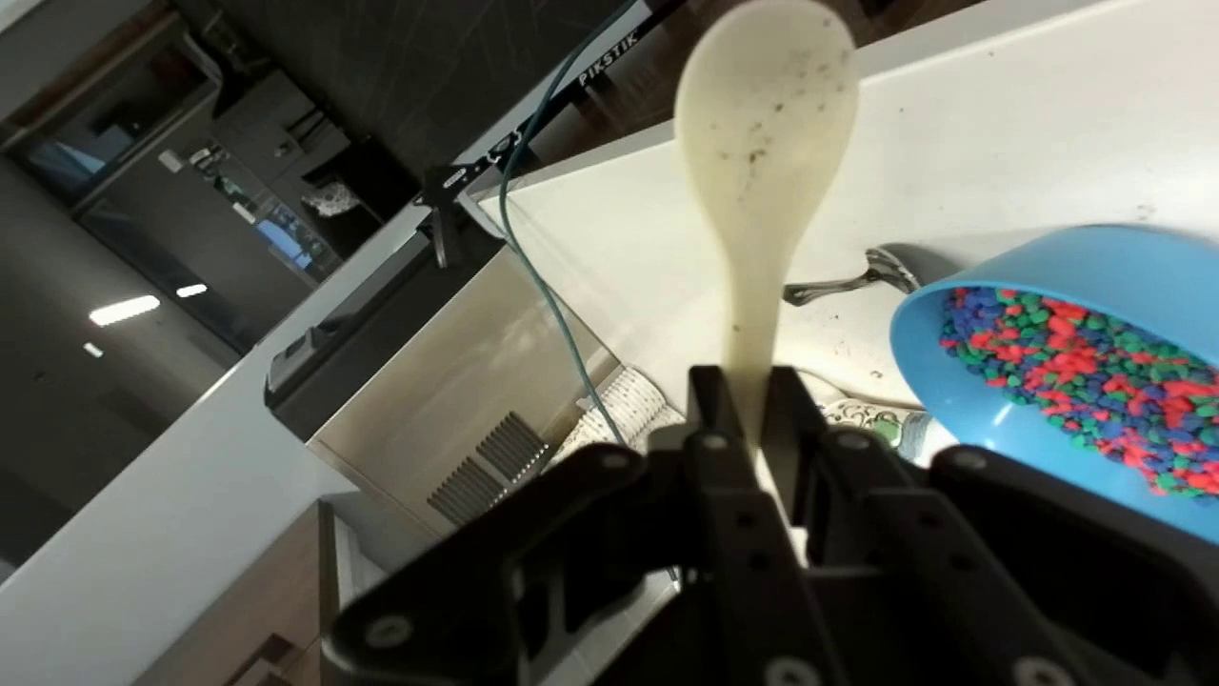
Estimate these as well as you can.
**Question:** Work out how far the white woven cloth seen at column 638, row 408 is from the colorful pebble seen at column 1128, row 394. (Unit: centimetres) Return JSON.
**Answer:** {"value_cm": 88.4}

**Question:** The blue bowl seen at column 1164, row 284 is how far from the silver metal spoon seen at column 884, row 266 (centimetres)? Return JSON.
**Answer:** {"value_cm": 17.1}

